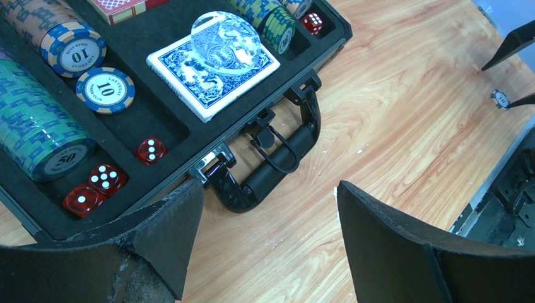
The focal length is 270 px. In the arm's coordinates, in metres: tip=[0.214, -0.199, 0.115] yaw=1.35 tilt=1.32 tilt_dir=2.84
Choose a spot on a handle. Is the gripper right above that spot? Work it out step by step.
Handle: pixel (242, 197)
Where the gripper would land: (234, 219)
Gap right in the picture ~ 0.002 m
Gap up in the picture ~ 0.014 m
Picture right, in the arm's axes = (cos(yaw), sin(yaw)) = (cos(1.35), sin(1.35)) = (0.219, 0.976)
Picture up, in the arm's axes = (-sin(yaw), cos(yaw)) = (-0.976, 0.219)
Move = gap right * picture right + gap up * picture up = 0.002 * (0.219, 0.976) + 0.014 * (-0.976, 0.219) = (-0.013, 0.005) m
New position = tip + move = (0.214, -0.199) + (-0.013, 0.005) = (0.201, -0.194) m
Length of the move = sqrt((-0.013)**2 + 0.005**2) = 0.014 m
Lined up (within 0.02 m)? 0.014 < 0.02, so yes
